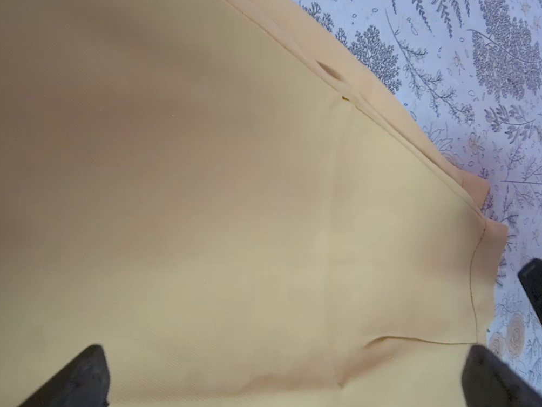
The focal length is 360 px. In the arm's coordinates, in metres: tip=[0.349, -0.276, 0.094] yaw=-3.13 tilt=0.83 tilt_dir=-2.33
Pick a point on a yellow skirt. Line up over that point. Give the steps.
Yellow skirt: at (92, 151)
Spot straight below the gripper: (181, 290)
Error right in the image ≈ -0.037 m
Error up in the image ≈ 0.054 m
Image right, in the arm's axes = (cos(yaw), sin(yaw)) = (cos(-3.13), sin(-3.13)) = (-1.000, -0.012)
Image up, in the arm's axes = (-sin(yaw), cos(yaw)) = (0.012, -1.000)
Move = error right × image right + error up × image up = -0.037 × (-1.000, -0.012) + 0.054 × (0.012, -1.000) = (0.038, -0.054) m
Target = tip + move = (0.349, -0.276) + (0.038, -0.054) = (0.387, -0.330) m
Length of the move = √(0.038² + (-0.054)²) = 0.066 m
Lined up before moving (within 0.02 m)? 0.066 ≥ 0.02, so no
